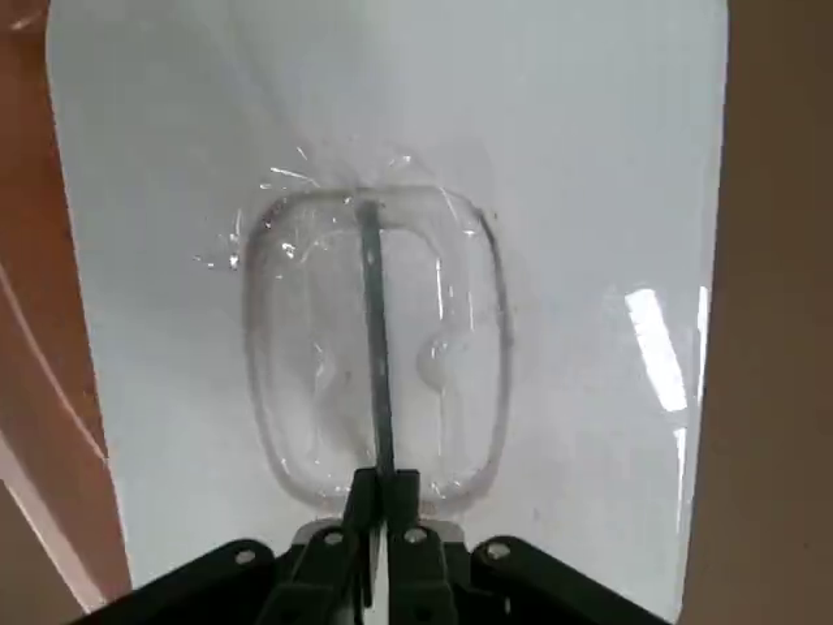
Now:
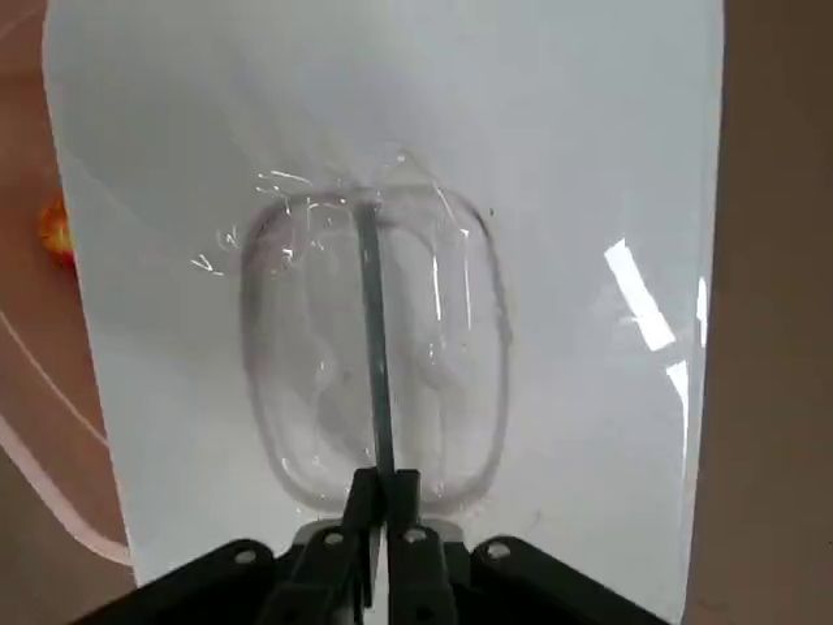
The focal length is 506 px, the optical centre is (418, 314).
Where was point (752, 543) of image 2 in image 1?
out of view
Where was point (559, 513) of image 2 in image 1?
out of view
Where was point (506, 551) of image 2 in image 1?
on the gripper
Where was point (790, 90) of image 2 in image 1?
out of view
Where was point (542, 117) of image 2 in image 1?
out of view
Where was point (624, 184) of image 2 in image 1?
out of view
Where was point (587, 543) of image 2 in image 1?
out of view
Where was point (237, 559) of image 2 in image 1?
on the gripper
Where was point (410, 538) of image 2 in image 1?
on the gripper
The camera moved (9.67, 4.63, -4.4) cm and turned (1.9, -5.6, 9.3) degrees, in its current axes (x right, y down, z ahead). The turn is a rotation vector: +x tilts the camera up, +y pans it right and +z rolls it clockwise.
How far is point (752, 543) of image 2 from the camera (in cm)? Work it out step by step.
In image 1: out of view, so can't triangulate
Estimated depth ≈ 26.1 cm
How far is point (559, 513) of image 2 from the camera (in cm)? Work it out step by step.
In image 1: out of view, so can't triangulate
Estimated depth ≈ 18.3 cm
